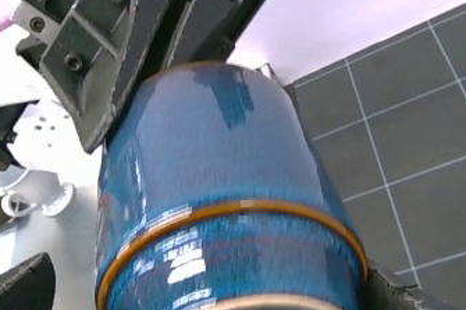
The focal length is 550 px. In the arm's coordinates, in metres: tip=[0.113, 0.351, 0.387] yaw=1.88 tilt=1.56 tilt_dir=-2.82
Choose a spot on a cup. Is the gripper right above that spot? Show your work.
Cup: at (231, 260)
Where the gripper would land: (200, 271)
Offset right in the picture ≈ 0.026 m
Offset up in the picture ≈ -0.024 m, after correcting for the viewing angle (in raw pixels, the point is above the landing spot)
Picture right, in the arm's axes = (cos(yaw), sin(yaw)) = (cos(1.88), sin(1.88)) = (-0.304, 0.953)
Picture up, in the arm's axes = (-sin(yaw), cos(yaw)) = (-0.953, -0.304)
Move = offset right · picture right + offset up · picture up = 0.026 · (-0.304, 0.953) + (-0.024) · (-0.953, -0.304) = (0.015, 0.032) m
New position = tip + move = (0.113, 0.351) + (0.015, 0.032) = (0.128, 0.383) m
Length of the move = √(0.015² + 0.032²) = 0.035 m
Lined up (within 0.02 m)? 0.035 ≥ 0.02, so no
